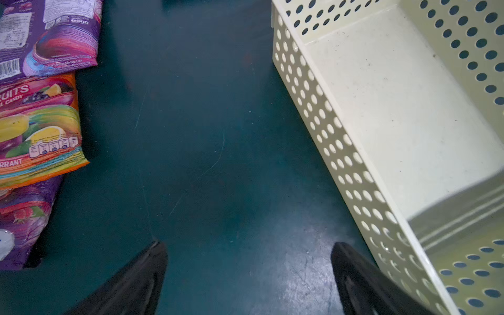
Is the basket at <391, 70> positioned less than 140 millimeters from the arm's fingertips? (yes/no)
no
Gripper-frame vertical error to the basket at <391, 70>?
up 75 millimeters
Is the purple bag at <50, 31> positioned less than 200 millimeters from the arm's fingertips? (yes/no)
no
